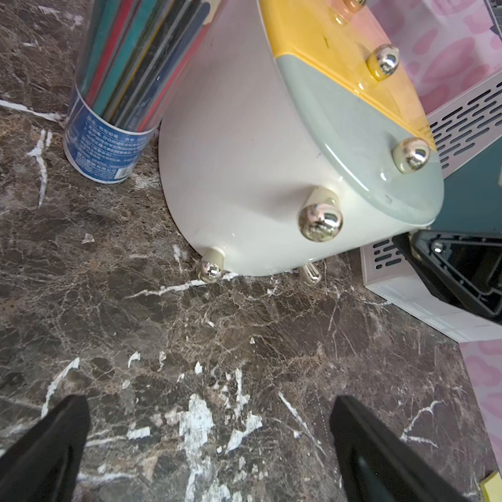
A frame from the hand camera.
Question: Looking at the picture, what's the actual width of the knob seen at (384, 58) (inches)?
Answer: 0.9 in.

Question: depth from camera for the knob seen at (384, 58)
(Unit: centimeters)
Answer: 19.4 cm.

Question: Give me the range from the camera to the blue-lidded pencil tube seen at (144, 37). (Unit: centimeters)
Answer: 15.2 cm.

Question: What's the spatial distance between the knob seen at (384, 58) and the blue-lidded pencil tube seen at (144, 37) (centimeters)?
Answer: 16.2 cm.

